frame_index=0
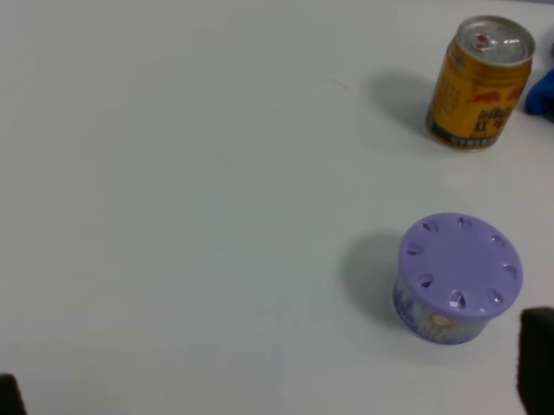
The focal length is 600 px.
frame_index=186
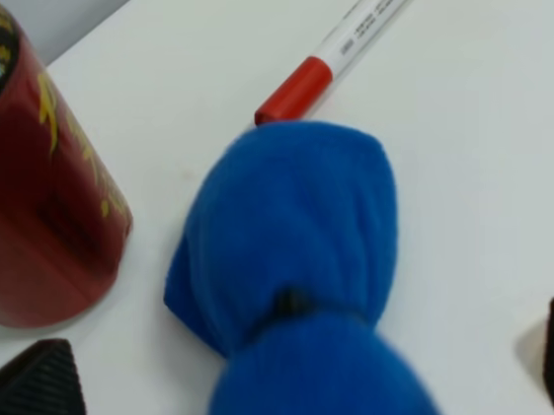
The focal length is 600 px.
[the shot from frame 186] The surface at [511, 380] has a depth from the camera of 8 inches.
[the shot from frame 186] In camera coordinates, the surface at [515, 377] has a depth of 8 inches.
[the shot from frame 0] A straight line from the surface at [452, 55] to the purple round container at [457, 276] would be 8 inches long.
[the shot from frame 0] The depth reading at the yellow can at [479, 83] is 18 inches.
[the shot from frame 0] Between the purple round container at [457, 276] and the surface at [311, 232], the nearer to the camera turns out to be the purple round container at [457, 276].
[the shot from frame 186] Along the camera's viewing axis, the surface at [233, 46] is 12 inches out.
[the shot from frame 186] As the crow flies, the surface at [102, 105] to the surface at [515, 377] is 9 inches.
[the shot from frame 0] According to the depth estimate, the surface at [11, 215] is 17 inches from the camera.
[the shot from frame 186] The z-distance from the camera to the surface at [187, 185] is 10 inches.
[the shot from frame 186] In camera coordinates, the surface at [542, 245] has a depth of 9 inches.
